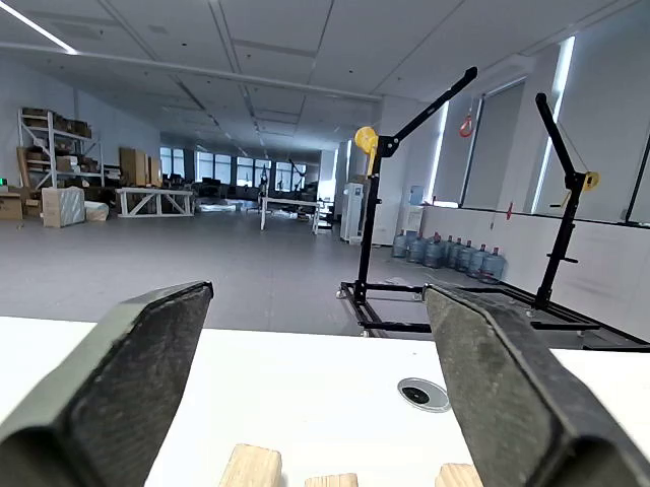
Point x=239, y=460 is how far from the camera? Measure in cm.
22.7 cm
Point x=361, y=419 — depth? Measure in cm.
29.7 cm
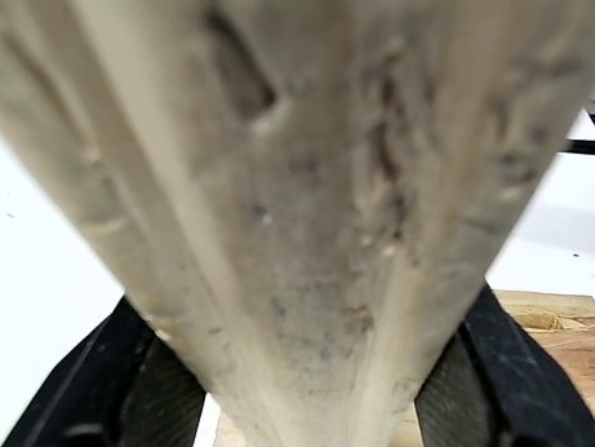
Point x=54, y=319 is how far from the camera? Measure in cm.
24.9 cm
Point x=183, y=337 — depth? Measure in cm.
6.1 cm
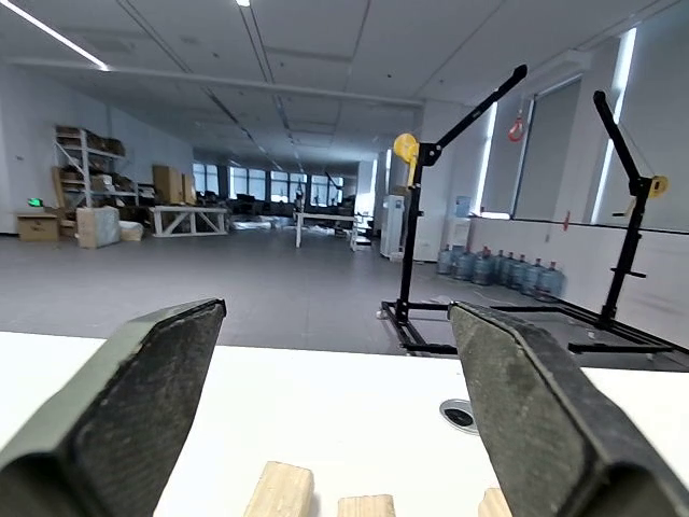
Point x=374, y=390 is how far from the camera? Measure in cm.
37.2 cm
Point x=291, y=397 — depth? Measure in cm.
34.7 cm
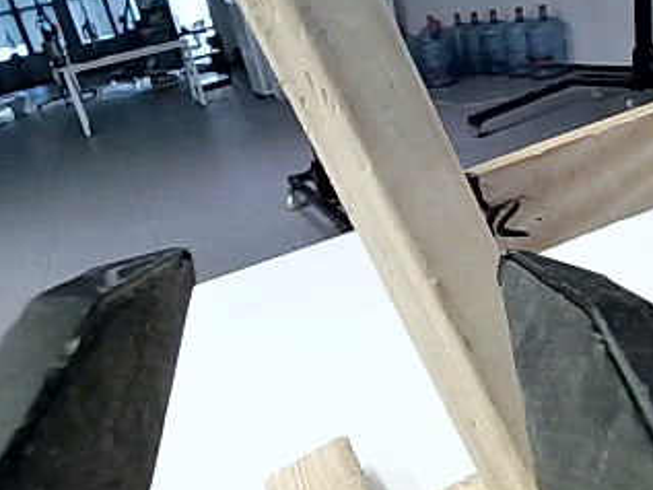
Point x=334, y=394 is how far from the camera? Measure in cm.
31.5 cm
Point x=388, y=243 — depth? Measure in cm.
13.6 cm
